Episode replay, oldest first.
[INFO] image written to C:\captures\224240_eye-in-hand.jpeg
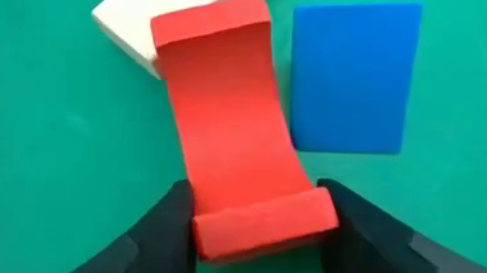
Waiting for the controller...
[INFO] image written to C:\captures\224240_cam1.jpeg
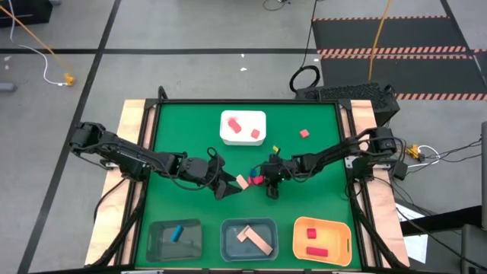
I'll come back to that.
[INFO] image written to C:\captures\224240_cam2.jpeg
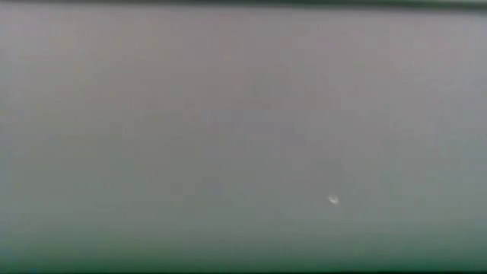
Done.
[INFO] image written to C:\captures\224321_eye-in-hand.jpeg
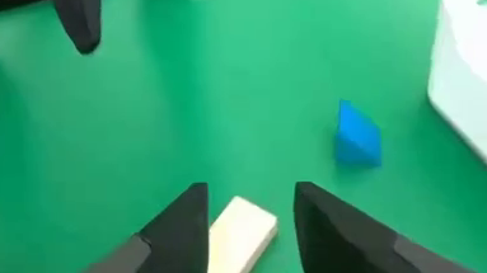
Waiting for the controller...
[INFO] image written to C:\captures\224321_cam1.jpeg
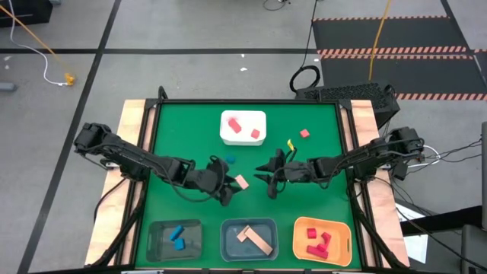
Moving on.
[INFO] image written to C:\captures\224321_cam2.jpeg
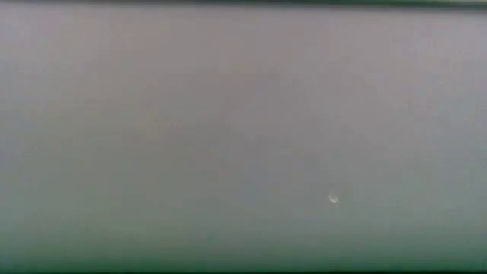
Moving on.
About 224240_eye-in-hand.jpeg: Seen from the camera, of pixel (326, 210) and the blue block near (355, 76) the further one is the blue block near (355, 76).
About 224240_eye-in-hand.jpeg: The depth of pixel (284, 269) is 0.116 m.
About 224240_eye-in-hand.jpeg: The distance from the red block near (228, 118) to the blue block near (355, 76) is 0.037 m.
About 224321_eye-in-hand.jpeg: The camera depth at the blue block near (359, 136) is 0.270 m.
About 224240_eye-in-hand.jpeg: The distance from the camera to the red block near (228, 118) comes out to 0.108 m.
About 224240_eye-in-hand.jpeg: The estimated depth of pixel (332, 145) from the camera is 0.121 m.
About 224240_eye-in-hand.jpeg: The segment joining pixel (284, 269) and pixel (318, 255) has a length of 0.010 m.
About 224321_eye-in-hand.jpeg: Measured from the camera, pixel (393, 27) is 0.368 m away.
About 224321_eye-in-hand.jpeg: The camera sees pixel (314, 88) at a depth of 0.325 m.
